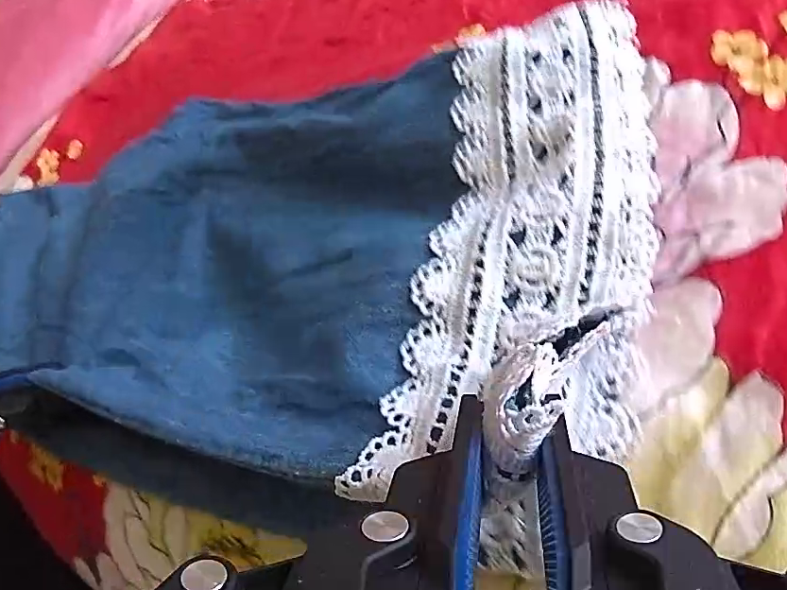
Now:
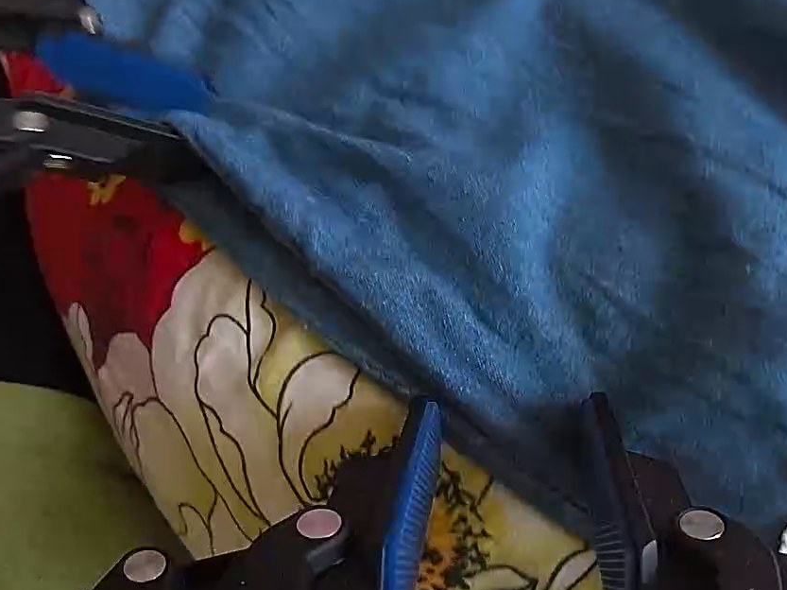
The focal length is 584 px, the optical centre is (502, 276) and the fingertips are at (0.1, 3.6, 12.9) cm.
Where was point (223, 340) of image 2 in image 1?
[133, 528]
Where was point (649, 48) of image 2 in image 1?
[258, 224]
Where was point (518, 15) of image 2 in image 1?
[192, 249]
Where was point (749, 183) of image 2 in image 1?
[317, 272]
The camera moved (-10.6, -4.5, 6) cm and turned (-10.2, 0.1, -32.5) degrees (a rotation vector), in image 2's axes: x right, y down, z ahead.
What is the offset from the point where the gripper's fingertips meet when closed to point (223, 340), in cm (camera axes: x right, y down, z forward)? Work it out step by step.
Same point in image 1: (133, 528)
Lens distortion: noticeable, but triangulation still works here
Without the rotation = (133, 528) rotated by (10.2, -0.1, 32.5) degrees = (94, 191)
Shift in y = 191 - 340 = -149 px
Pixels from centre = 191 - 276 = -85 px
Depth = (focal length · move down - pixels from centre · move ahead) / shift = (584 · (-4.5) - (-85) · 6) / (-149) = (-2628 - (-510)) / (-149) = -2118 / (-149) = 14.2 cm
Right of the camera ≈ -7.4 cm
Down from the camera ≈ 1.7 cm
From the fingertips = (right, down, depth) - fingertips = (-7.4, 1.7, 14.2) - (0.1, 3.6, 12.9) = (-7.5, -1.9, 1.3) cm
Between the fingers? no
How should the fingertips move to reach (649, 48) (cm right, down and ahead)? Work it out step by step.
Same point in image 1: (258, 224)
Lens distortion: too large to triangulate
Depth ≈ 15.9 cm
Right of the camera ≈ 4.3 cm
Down from the camera ≈ -6.7 cm
From the fingertips = (right, down, depth) - fingertips = (4.3, -6.7, 15.9) - (0.1, 3.6, 12.9) = (4.2, -10.3, 3.0) cm
Between the fingers? no
